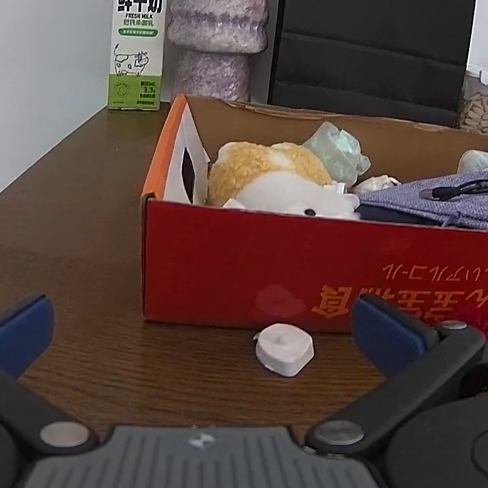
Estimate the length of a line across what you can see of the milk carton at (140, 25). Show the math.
True span: about 6.9 cm
Edge pixels: (112, 24), (164, 27)
Span in pixels = sqrt((164 - 112)^2 + (27 - 24)^2) = 52 px
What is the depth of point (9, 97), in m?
0.75
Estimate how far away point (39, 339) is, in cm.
12.4
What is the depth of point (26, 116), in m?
0.76
